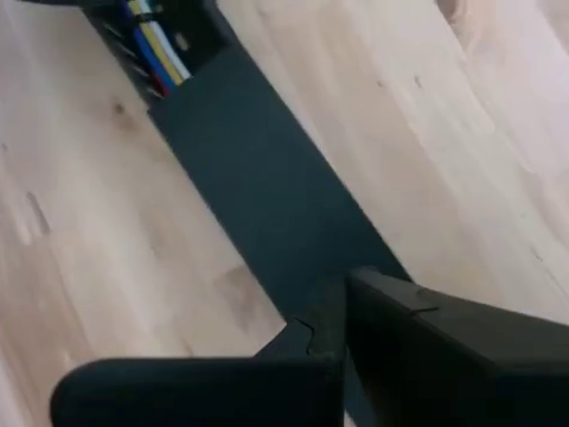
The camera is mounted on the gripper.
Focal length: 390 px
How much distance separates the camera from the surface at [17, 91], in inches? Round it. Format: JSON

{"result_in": 9}

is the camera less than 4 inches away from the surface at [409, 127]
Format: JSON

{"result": false}

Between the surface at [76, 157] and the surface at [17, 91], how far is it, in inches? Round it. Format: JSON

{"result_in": 2}

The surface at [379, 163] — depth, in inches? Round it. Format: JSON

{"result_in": 8}

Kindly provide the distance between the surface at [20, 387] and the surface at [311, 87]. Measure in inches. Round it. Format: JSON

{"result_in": 9}

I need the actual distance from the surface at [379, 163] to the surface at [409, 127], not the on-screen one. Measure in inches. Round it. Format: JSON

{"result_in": 1}

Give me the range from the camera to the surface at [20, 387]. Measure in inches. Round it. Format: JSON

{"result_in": 9}

